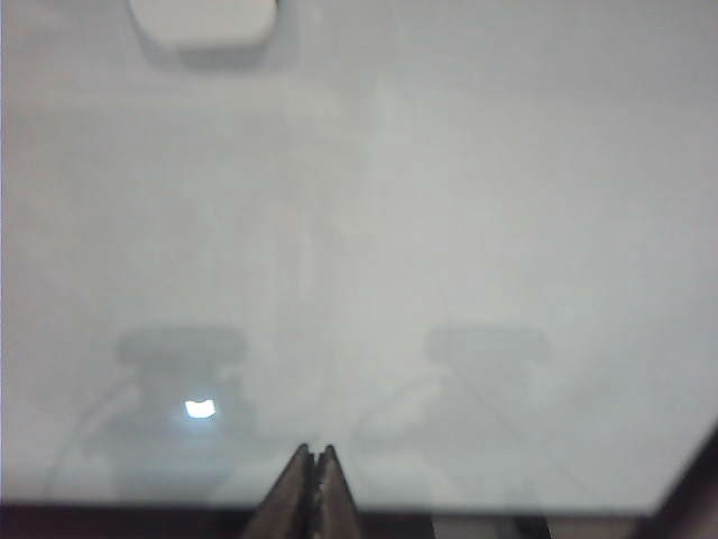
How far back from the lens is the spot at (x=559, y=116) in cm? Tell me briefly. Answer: Depth: 25.9 centimetres.
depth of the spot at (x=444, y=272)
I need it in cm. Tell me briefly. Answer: 31.3 centimetres from the camera.
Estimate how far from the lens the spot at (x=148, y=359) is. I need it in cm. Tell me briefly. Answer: Depth: 33.2 centimetres.
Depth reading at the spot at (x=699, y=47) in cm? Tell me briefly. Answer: 24.1 centimetres, roughly.
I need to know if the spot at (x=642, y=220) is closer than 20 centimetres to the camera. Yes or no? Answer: No.
